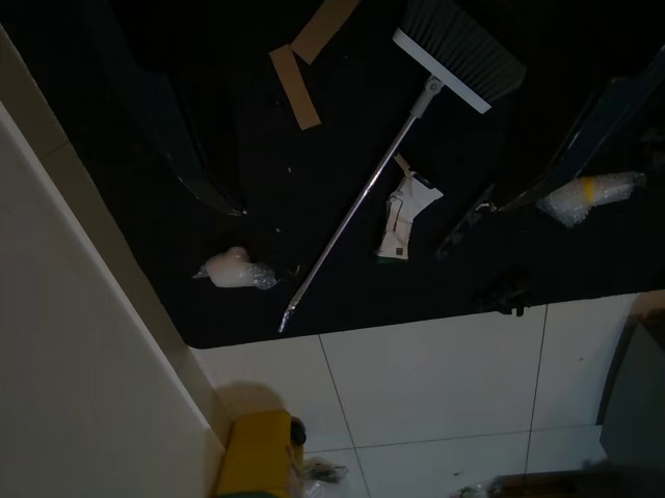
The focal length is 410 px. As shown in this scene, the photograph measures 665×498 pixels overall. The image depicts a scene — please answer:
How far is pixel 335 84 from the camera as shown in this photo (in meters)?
0.56

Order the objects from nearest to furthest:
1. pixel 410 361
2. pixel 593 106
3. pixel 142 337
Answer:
pixel 593 106
pixel 142 337
pixel 410 361

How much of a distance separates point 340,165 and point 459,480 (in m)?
1.02

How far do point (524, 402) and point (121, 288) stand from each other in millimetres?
905

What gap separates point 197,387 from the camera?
89.6 centimetres

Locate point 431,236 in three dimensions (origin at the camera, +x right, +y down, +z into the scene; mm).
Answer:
(167, -29, 694)

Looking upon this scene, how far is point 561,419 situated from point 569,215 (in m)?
0.64

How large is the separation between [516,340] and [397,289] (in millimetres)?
300

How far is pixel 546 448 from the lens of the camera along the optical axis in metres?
1.07

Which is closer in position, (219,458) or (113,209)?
(113,209)

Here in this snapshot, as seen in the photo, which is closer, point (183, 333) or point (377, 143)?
point (377, 143)

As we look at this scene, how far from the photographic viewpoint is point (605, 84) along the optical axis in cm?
6.5

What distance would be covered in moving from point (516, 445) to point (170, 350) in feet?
2.93

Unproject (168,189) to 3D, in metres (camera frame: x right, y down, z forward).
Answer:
(-0.265, -0.103, 0.665)

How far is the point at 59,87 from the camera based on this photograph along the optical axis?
59.7cm

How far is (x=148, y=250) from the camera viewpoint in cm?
73.5

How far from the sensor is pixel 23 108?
1.932 feet

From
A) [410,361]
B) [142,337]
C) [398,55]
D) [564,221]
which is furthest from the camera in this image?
[410,361]

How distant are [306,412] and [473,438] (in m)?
0.44

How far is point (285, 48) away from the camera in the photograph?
1.769 feet

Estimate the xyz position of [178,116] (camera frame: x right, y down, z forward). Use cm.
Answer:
(-2.6, -2.3, 6.9)

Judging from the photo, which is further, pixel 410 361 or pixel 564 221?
pixel 410 361

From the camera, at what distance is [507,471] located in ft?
3.71
